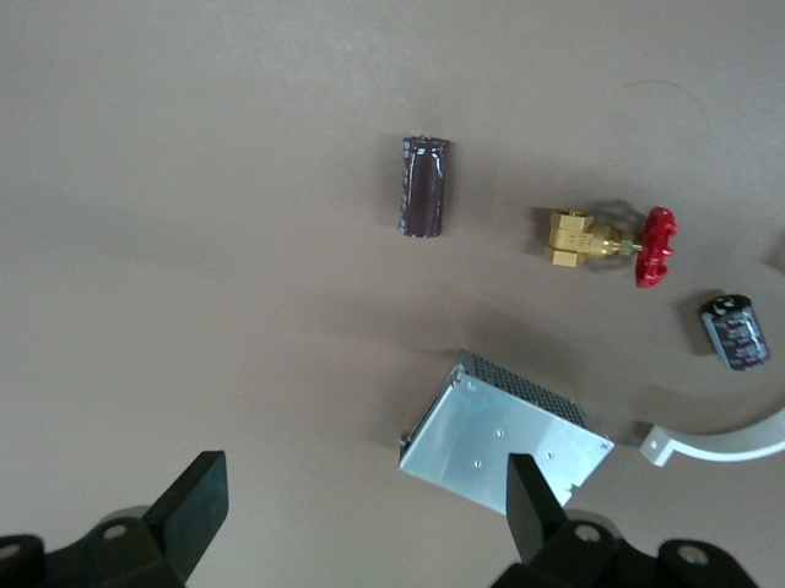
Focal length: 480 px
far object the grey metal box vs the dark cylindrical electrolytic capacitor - The grey metal box
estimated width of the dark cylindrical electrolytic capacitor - 3 cm
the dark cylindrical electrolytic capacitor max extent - 6 cm
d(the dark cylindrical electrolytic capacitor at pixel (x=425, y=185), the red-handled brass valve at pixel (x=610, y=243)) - 12 cm
